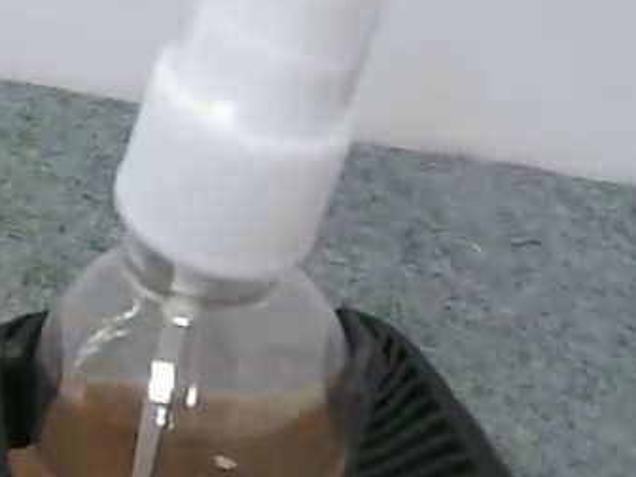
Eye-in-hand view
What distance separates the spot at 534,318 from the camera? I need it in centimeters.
Close to 26 centimeters.

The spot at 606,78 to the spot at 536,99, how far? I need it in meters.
It's about 0.02 meters.

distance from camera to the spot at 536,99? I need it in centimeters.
Roughly 29 centimeters from the viewpoint.

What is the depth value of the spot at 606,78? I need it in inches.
Around 11 inches.

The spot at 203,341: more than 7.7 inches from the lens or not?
no

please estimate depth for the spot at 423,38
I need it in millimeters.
Roughly 277 millimeters.

